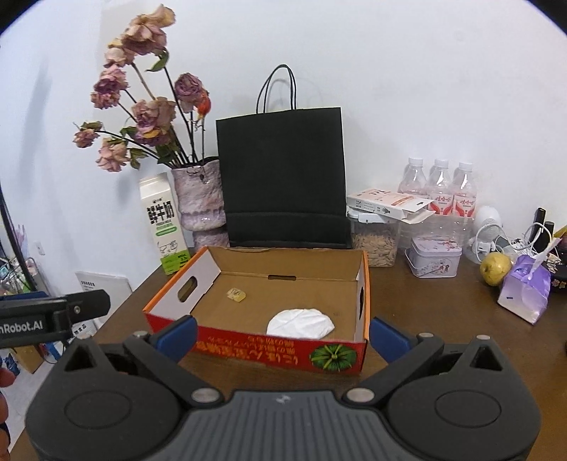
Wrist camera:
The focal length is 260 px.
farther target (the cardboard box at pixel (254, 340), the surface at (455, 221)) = The surface at (455, 221)
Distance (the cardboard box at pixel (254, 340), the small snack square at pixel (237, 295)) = 17.7 centimetres
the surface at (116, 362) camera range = 7.3 centimetres
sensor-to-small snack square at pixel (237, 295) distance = 48.5 centimetres
